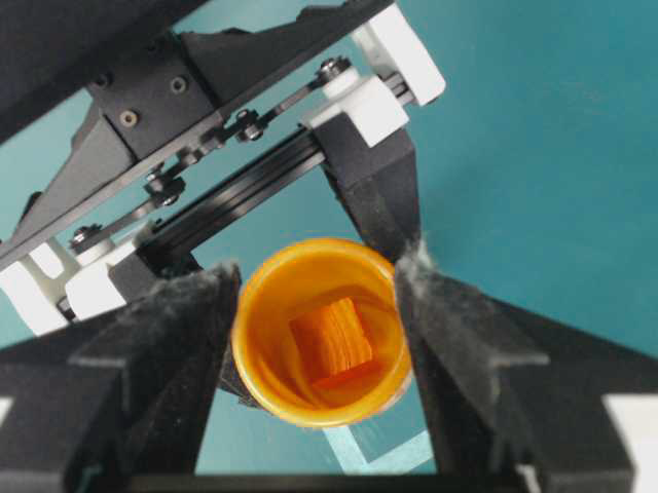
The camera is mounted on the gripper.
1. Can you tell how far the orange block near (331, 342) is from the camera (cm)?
18.3
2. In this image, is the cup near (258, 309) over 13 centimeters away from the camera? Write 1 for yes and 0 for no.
1
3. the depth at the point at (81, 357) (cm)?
9.3
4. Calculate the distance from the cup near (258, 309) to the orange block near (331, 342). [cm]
2.4
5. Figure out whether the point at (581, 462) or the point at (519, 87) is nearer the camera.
point at (581, 462)
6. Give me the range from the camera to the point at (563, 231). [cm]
31.7
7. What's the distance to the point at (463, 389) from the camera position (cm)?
10.6
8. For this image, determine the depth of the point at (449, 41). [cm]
35.8
